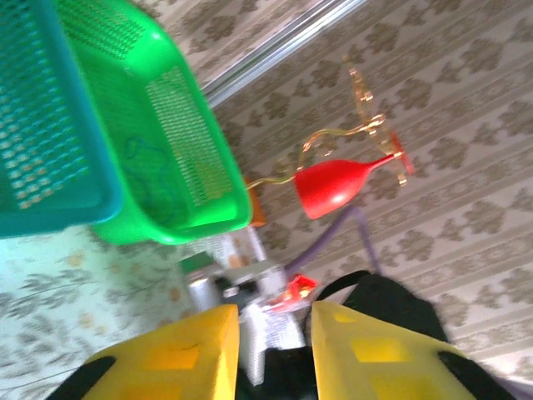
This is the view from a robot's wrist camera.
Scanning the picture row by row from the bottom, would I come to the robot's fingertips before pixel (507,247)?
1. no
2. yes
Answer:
2. yes
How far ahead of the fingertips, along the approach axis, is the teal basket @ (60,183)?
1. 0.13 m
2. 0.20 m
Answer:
2. 0.20 m
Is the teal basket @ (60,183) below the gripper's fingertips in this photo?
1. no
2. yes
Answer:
1. no
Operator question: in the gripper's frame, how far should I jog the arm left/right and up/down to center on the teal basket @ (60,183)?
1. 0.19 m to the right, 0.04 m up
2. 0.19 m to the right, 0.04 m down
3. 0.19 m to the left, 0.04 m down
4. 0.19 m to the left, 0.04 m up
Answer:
3. 0.19 m to the left, 0.04 m down
